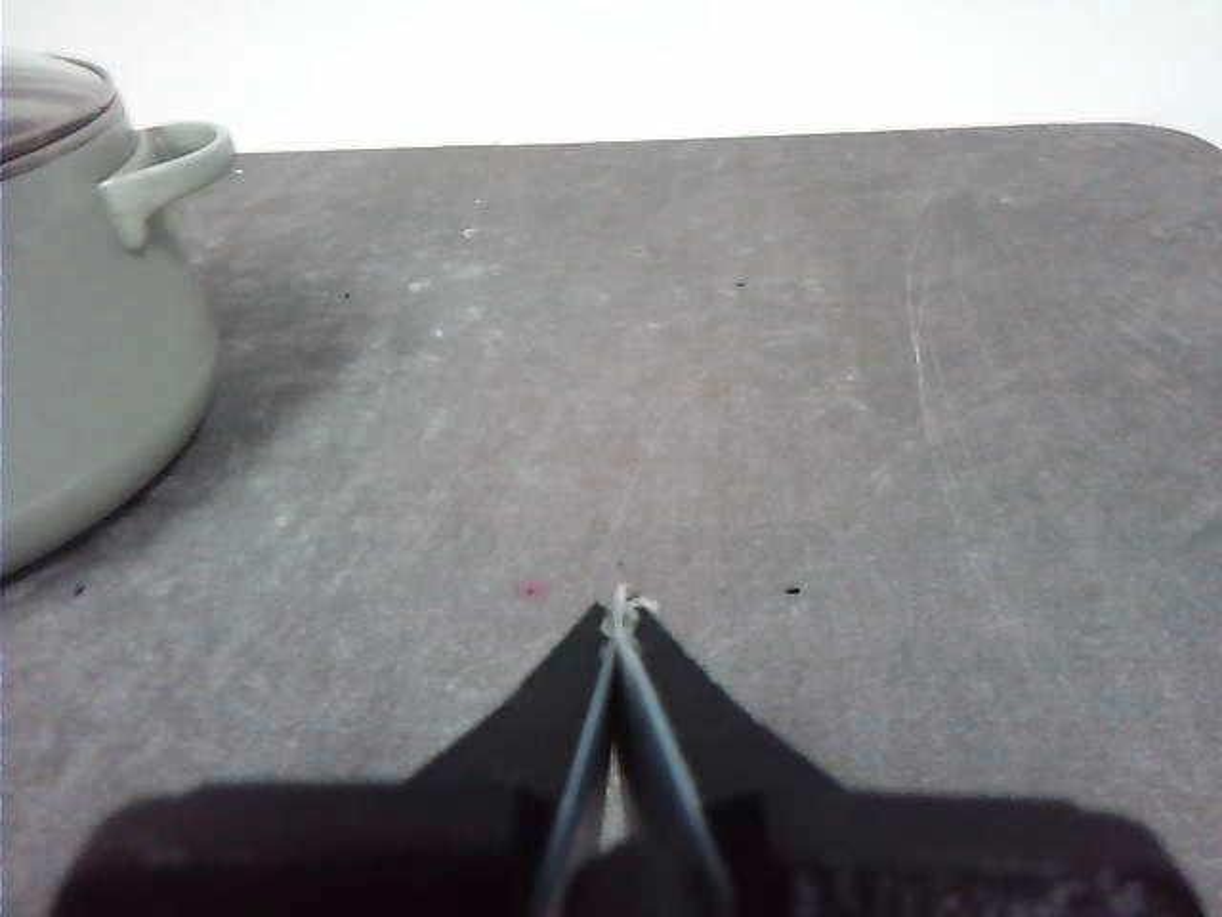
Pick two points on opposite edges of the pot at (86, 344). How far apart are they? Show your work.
True size ≈ 15.4 cm
Edge pixels: (117, 90), (117, 507)
Apparent size = 507 - 90 = 417 px
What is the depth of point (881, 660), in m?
0.262
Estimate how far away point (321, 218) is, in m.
0.587
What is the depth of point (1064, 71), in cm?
66.4
